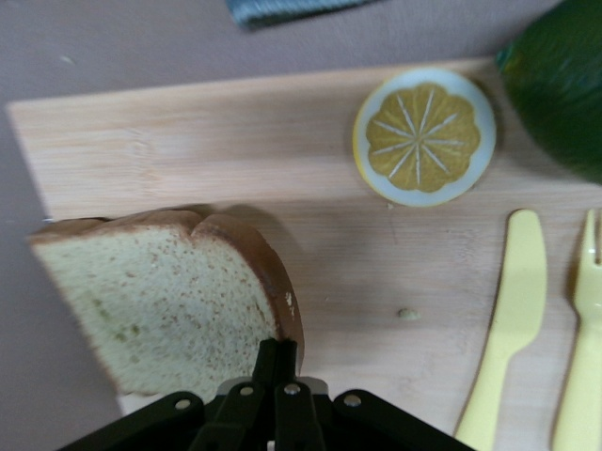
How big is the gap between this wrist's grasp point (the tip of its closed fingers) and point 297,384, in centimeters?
4.8

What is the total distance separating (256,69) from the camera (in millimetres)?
167

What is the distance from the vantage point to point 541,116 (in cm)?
11.0

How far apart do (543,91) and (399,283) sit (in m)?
0.109

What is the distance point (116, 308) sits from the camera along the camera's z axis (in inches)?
7.88

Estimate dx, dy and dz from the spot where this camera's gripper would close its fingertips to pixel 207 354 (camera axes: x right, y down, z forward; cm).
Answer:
(-3.8, 0.6, 2.3)

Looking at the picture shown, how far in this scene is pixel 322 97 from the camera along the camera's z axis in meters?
0.158

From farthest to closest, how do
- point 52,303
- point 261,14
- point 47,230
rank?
point 52,303, point 47,230, point 261,14

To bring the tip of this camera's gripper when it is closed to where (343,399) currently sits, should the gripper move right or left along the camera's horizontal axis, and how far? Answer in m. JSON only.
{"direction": "right", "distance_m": 0.023}

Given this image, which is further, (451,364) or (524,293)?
(451,364)

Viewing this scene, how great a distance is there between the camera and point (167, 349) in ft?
0.653

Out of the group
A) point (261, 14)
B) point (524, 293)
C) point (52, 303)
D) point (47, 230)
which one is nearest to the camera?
point (261, 14)

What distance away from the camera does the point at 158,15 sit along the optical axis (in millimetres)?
165

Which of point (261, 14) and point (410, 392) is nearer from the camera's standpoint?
point (261, 14)

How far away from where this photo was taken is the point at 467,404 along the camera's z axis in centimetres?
21.0

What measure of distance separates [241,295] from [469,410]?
0.506 ft

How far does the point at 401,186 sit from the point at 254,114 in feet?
0.243

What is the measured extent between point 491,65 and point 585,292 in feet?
0.368

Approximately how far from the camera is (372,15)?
152 millimetres

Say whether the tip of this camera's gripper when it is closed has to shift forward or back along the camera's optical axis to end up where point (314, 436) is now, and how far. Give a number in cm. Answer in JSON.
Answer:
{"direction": "back", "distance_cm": 7.6}

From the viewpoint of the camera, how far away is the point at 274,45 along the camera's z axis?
16.2 cm

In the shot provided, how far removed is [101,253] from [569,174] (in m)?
0.222

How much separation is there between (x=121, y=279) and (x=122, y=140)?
0.071m

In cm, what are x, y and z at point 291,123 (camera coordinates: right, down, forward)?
(-0.5, -4.7, 16.4)

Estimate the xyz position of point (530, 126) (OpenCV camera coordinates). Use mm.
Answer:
(74, -33, 118)

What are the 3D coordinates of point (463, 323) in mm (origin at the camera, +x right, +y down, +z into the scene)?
(84, 51, 190)
